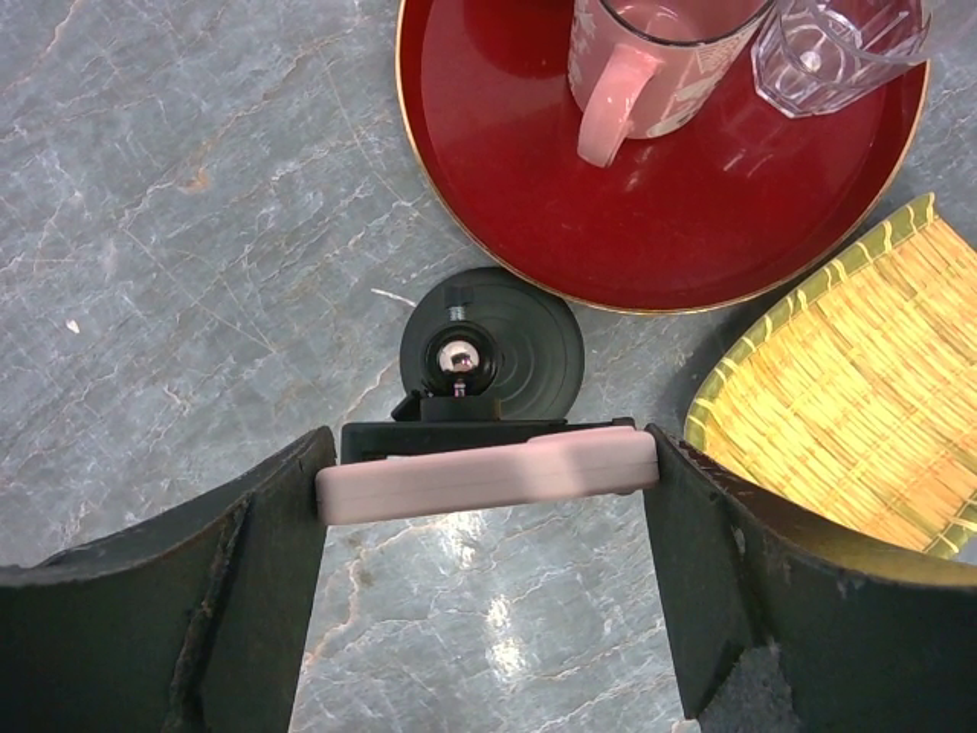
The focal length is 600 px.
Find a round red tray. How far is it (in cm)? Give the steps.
Location: (707, 214)
Edges: (405, 119), (870, 207)
Apparent size = sqrt((870 - 405)^2 + (207 - 119)^2) = 473 px
Physical size: about 27.2 cm
Distance from the camera = focal length * physical size / apparent size = 600 * 27.2 / 473 = 34.5 cm
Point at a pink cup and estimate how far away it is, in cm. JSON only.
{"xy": [649, 60], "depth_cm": 25.4}
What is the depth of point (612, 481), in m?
0.130
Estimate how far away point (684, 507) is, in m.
0.114
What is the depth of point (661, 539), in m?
0.131
